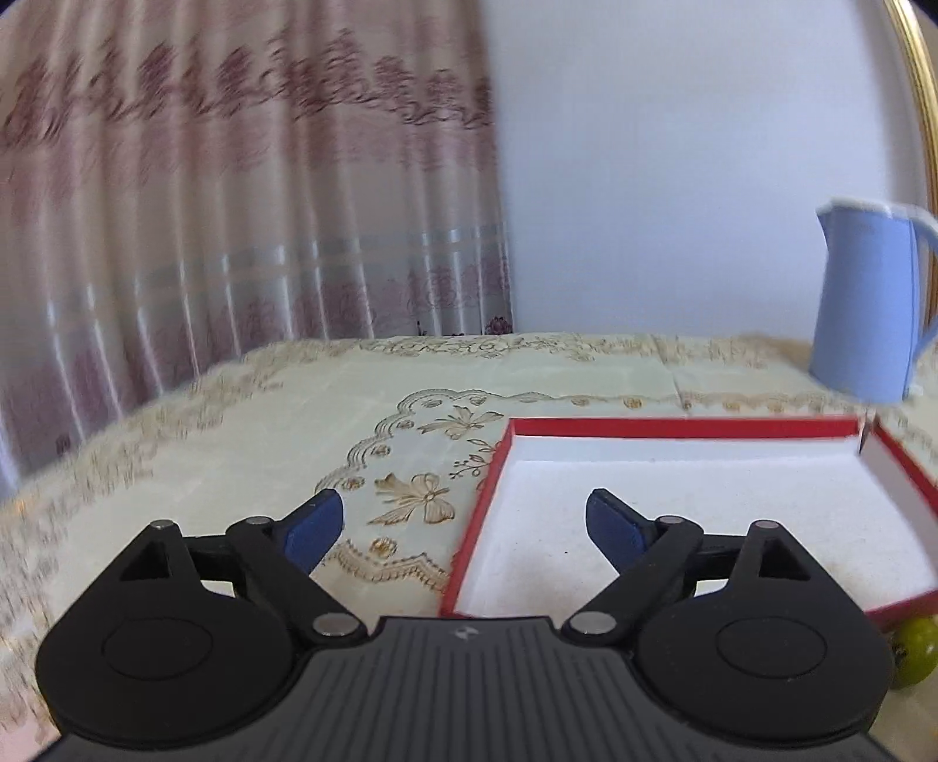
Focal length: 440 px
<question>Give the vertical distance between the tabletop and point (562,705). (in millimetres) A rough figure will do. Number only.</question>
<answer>129</answer>
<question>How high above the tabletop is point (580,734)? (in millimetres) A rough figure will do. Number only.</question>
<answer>128</answer>
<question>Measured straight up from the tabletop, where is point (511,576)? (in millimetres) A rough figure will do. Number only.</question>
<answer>0</answer>
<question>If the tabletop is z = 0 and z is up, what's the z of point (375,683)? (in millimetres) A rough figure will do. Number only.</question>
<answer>129</answer>
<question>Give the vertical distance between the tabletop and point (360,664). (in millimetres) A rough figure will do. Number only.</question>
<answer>128</answer>
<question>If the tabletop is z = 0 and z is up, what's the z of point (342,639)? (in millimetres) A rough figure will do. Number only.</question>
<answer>127</answer>
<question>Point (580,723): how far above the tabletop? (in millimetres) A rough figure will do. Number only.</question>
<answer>129</answer>
